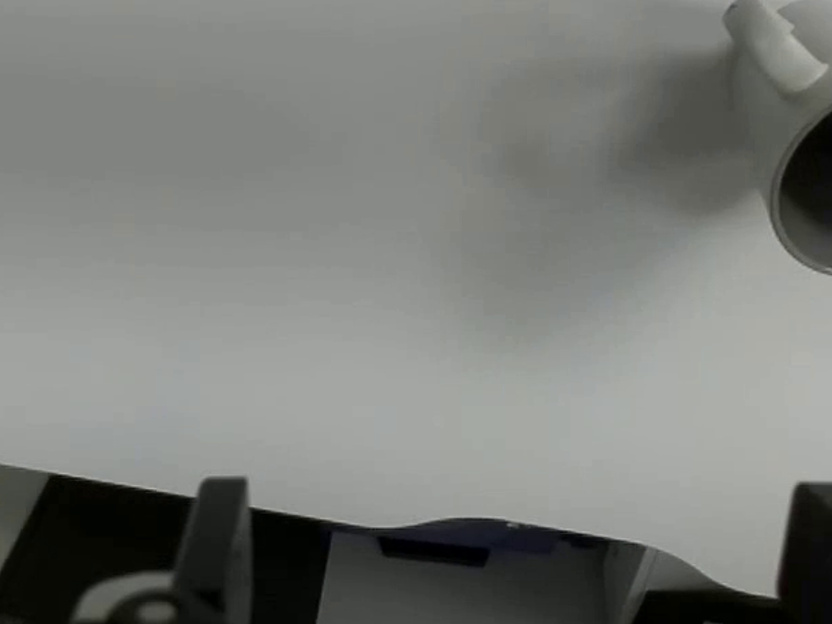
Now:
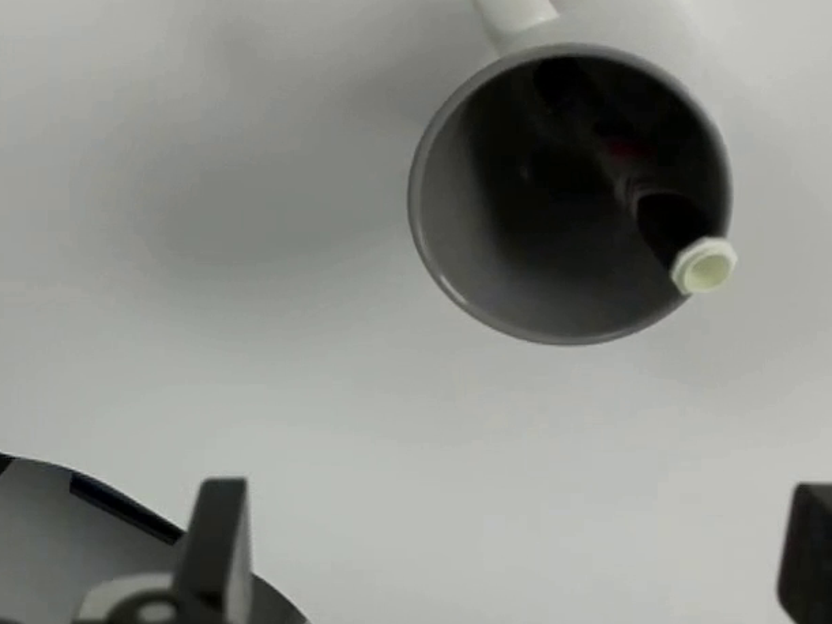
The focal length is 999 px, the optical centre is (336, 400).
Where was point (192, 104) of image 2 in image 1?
[500, 212]
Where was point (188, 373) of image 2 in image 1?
[539, 407]
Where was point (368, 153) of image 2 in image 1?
[645, 193]
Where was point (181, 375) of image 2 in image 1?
[534, 410]
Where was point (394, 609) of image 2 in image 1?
[754, 528]
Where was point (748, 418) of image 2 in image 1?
out of view
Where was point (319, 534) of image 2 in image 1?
[675, 491]
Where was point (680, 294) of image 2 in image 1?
out of view
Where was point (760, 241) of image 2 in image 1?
out of view
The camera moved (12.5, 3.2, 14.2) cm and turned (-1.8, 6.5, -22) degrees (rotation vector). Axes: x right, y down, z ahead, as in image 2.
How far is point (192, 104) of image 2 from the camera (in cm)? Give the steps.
Same point in image 1: (500, 212)
Lens distortion: small
Without the rotation = (500, 212) rotated by (1.8, -6.5, 22) degrees = (452, 236)
Shift in x = 452 - 192 = 260 px
Pixels from centre = 452 - 336 = 116 px
Depth = (focal length * move right - pixels from centre * move ahead) / shift = (999 * 12.5 - 116 * 14.2) / 260 = (12487.5 - 1647.2) / 260 = 10840.3 / 260 = 41.7 cm
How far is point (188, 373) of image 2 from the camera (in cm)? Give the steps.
Same point in image 1: (539, 407)
Lens distortion: small
Without the rotation = (539, 407) rotated by (1.8, -6.5, 22) degrees = (415, 429)
Shift in x = 415 - 188 = 227 px
Pixels from centre = 415 - 336 = 79 px
Depth = (focal length * move right - pixels from centre * move ahead) / shift = (999 * 12.5 - 79 * 14.2) / 227 = (12487.5 - 1121.8) / 227 = 11365.7 / 227 = 50.1 cm
